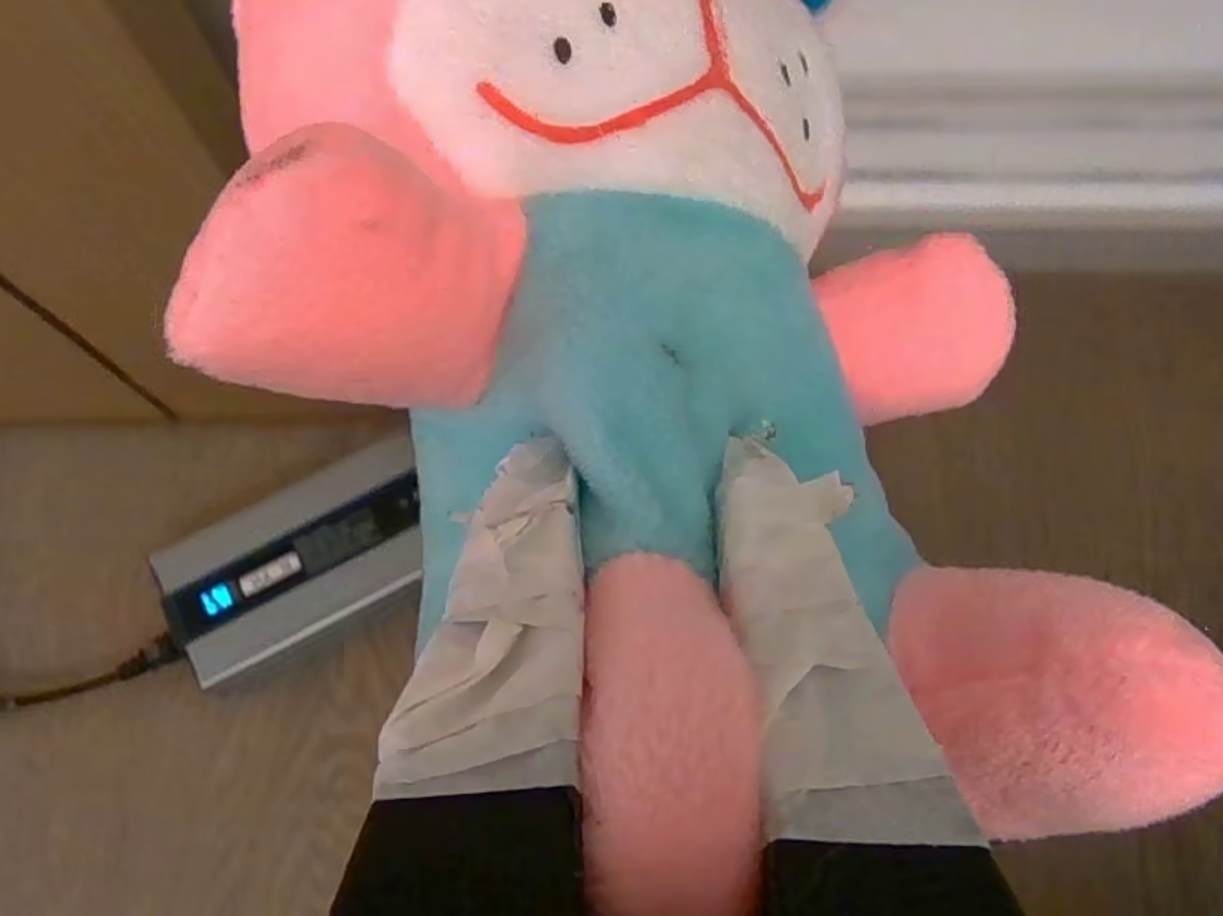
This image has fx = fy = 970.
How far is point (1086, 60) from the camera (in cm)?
69.0
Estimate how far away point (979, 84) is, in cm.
69.6
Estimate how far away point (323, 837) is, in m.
0.67
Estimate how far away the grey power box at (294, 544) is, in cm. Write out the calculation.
True span: about 10.5 cm
Edge pixels: (271, 497), (336, 628)
Apparent span = sqrt((336 - 271)^2 + (628 - 497)^2) = 146 px
Distance = focal length * true span / apparent span = 970 * 10.5 / 146 = 69.8 cm
